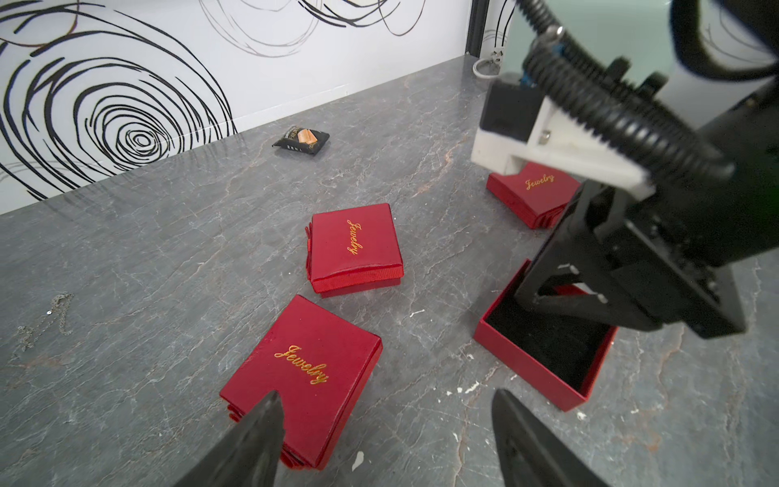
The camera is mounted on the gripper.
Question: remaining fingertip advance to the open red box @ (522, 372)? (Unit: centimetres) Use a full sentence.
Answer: The gripper's remaining advance to be level with the open red box @ (522, 372) is 8.7 centimetres.

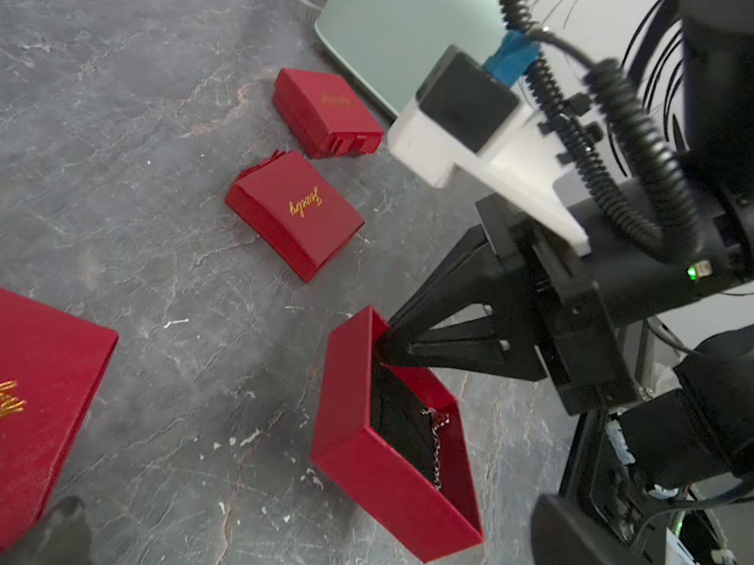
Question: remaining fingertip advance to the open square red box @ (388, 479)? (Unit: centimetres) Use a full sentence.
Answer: The gripper's remaining advance to be level with the open square red box @ (388, 479) is 7.4 centimetres.

